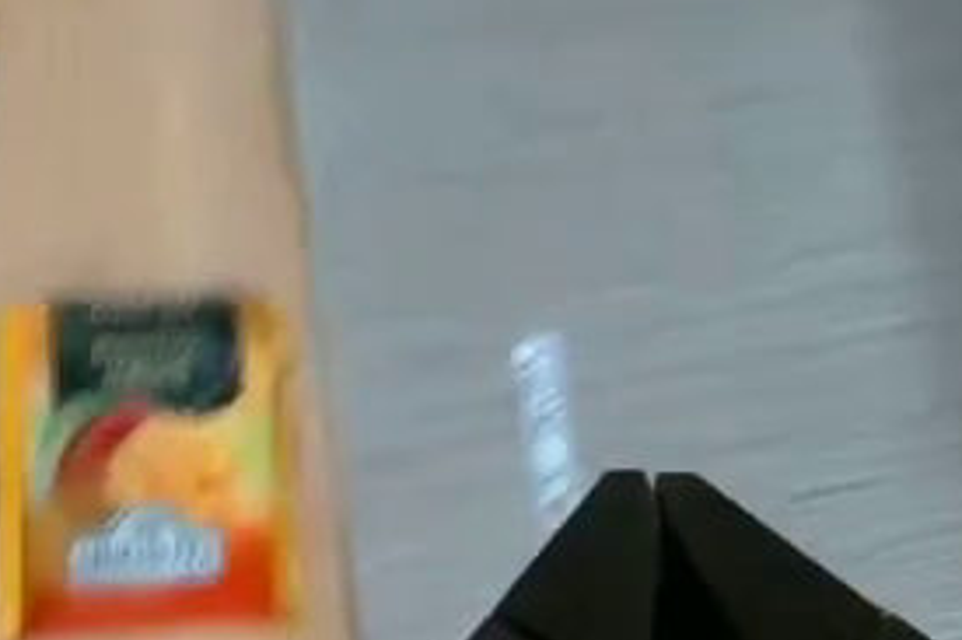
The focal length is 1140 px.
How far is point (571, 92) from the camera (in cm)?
28.4
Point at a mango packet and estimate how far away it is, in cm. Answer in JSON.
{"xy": [145, 508], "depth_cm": 25.2}
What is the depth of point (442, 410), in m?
0.267
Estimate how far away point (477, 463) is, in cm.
26.5
